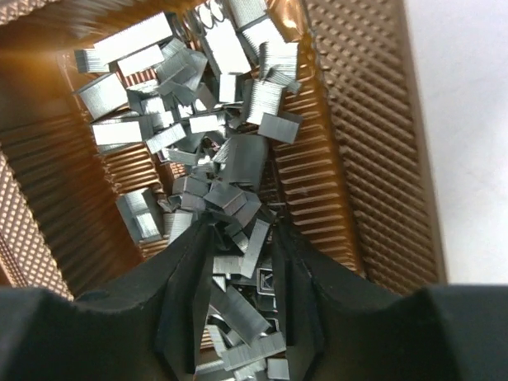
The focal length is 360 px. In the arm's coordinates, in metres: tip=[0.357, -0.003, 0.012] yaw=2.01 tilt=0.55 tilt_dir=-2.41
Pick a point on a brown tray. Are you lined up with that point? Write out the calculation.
Brown tray: pixel (12, 223)
Where the gripper would land: (242, 226)
Gap right in the picture ≈ -0.070 m
Gap up in the picture ≈ 0.014 m
Picture right, in the arm's axes = (cos(yaw), sin(yaw)) = (cos(2.01), sin(2.01)) = (-0.425, 0.905)
Picture up, in the arm's axes = (-sin(yaw), cos(yaw)) = (-0.905, -0.425)
Move = gap right * picture right + gap up * picture up = -0.070 * (-0.425, 0.905) + 0.014 * (-0.905, -0.425) = (0.017, -0.069) m
Target = tip + move = (0.357, -0.003) + (0.017, -0.069) = (0.374, -0.072) m
Length of the move = sqrt(0.017^2 + (-0.069)^2) = 0.071 m
Lined up (within 0.02 m)? 0.071 >= 0.02, so no
